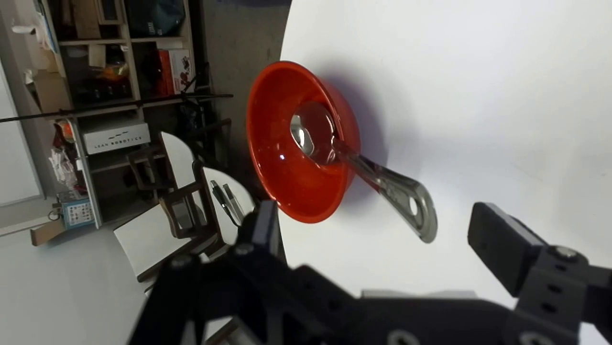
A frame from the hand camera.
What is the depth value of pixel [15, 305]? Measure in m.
I'd say 1.522 metres.
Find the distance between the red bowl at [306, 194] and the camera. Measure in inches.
Its depth is about 15.4 inches.
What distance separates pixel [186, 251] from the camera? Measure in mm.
Maybe 1552 millimetres.
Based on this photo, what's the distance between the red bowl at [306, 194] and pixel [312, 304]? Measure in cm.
approx 30.7 centimetres
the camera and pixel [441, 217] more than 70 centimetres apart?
Nope.
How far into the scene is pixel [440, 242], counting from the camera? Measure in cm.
Close to 31.2 centimetres.
